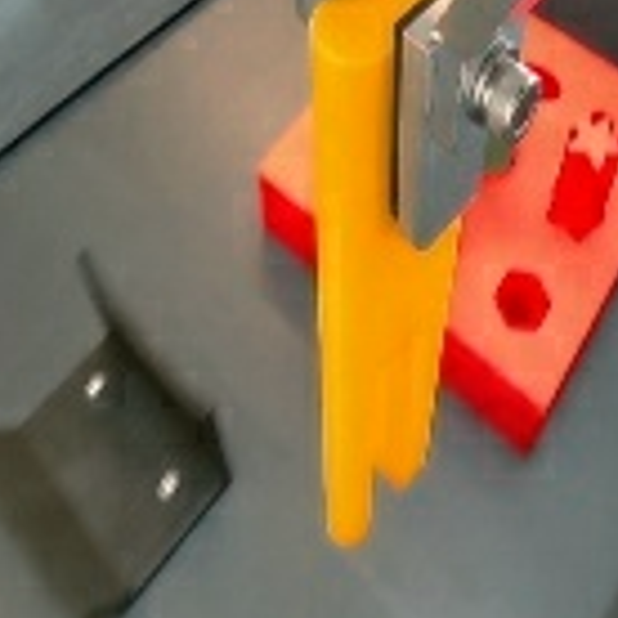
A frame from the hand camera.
What depth does the camera see the spot at (x=190, y=239) at? I need it in mm.
Answer:
528 mm
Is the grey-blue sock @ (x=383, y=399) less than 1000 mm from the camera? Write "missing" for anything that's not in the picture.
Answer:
missing
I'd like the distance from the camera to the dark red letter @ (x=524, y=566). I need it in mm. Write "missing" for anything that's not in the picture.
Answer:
missing
Locate a red board with one point. Write "missing" for anything that's not in the picture.
Answer:
(x=562, y=248)
Distance of the spot at (x=548, y=356) relative to the spot at (x=306, y=288)? I need it in mm.
Answer:
175 mm
Find any fixture. Give the pixel, then the depth in mm. Write "missing" for anything that's not in the picture.
Answer:
(x=109, y=445), 453 mm
